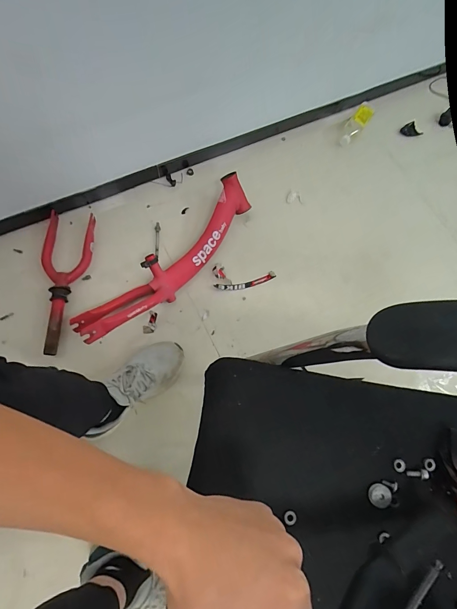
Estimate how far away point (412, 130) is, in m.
1.095
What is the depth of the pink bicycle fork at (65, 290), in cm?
82.0
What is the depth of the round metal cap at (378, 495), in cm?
33.1
